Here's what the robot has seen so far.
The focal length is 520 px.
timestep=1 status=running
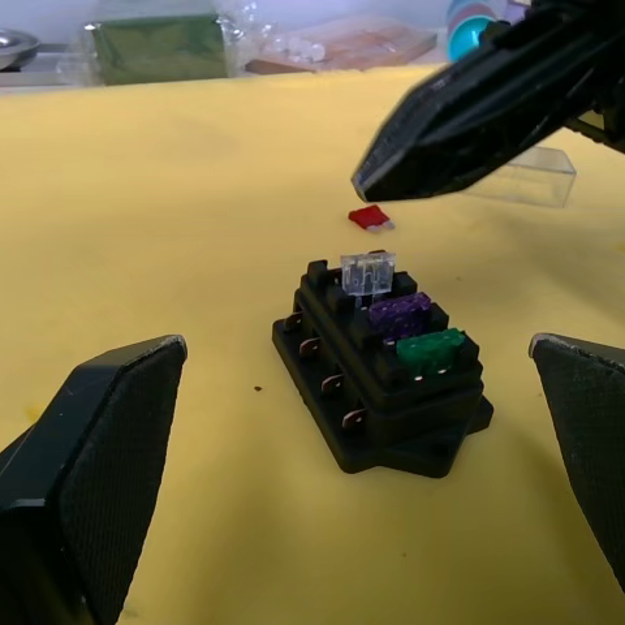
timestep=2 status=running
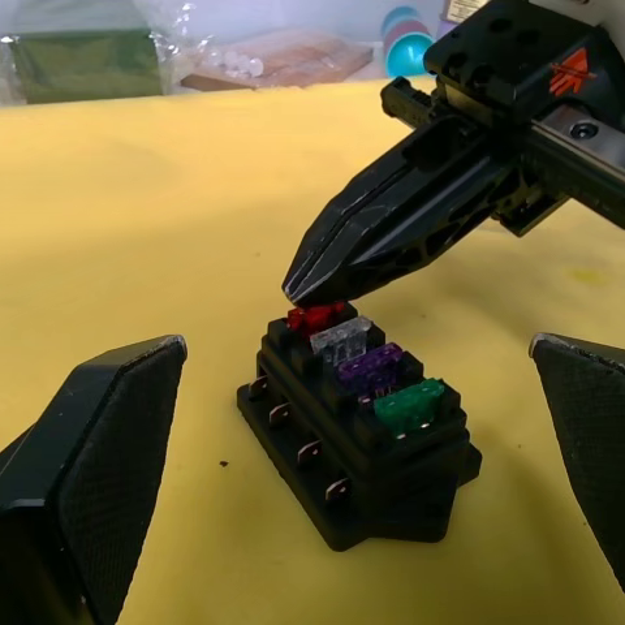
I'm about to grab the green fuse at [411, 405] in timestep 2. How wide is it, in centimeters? 1.1
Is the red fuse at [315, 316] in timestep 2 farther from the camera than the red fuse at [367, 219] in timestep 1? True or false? False
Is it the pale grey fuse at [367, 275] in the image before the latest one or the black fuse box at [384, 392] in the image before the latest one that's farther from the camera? pale grey fuse
